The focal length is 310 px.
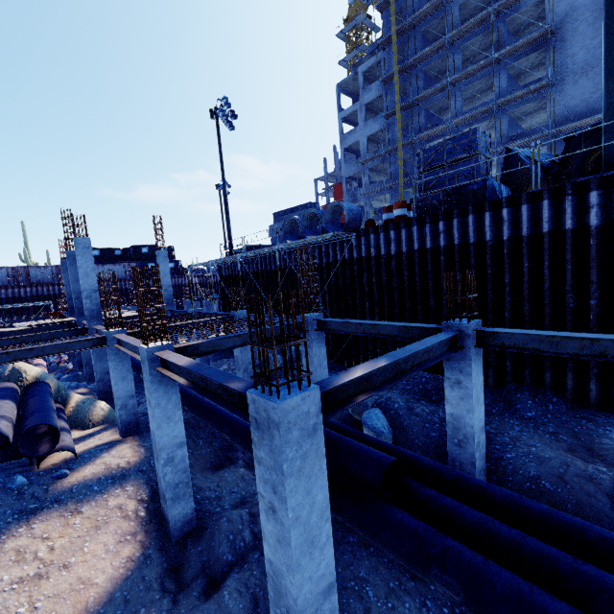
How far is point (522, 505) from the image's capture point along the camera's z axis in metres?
5.14

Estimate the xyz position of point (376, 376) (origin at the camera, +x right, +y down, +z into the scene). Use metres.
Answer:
(1.07, 1.07, 4.73)

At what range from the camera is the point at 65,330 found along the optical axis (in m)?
14.1

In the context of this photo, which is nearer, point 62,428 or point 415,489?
point 415,489

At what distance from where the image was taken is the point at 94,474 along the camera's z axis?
8.86 m

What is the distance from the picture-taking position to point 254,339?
909 centimetres

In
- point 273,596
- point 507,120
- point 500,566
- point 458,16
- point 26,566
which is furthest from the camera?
point 458,16

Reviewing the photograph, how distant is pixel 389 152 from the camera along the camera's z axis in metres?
37.3

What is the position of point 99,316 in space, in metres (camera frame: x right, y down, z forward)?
(-9.92, 0.44, 14.66)

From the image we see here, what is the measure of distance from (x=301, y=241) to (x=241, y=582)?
1239cm

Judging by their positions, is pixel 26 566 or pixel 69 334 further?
pixel 69 334

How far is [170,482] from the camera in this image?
7.28 metres

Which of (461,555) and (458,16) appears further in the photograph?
(458,16)

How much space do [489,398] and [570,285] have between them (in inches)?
161

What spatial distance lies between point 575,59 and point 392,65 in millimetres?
18374

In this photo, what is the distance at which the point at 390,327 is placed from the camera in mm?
8203

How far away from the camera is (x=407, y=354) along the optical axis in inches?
200

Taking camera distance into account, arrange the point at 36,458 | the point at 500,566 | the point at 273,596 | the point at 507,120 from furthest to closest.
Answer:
the point at 507,120 → the point at 36,458 → the point at 500,566 → the point at 273,596

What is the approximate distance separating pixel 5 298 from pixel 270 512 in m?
44.7

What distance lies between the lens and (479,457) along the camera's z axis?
270 inches

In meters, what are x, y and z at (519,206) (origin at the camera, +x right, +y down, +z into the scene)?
(6.41, -3.03, 9.27)

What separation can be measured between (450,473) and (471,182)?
9.67 meters

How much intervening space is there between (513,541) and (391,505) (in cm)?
179
